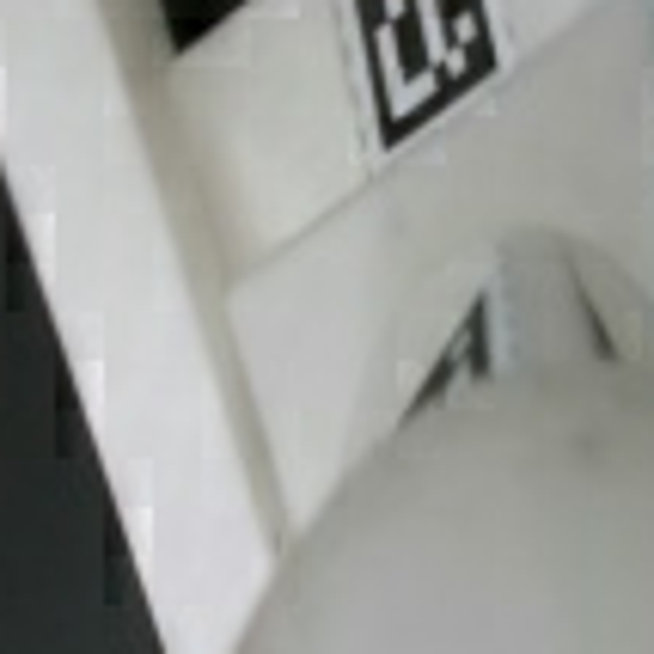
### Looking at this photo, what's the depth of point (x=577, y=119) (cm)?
around 11.3 cm

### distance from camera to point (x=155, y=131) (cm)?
around 15.8 cm

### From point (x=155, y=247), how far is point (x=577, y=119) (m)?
around 0.070 m

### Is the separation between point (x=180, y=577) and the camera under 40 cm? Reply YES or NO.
YES

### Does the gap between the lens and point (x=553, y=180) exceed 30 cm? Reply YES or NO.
NO

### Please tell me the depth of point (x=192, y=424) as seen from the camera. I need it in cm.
around 15.9 cm

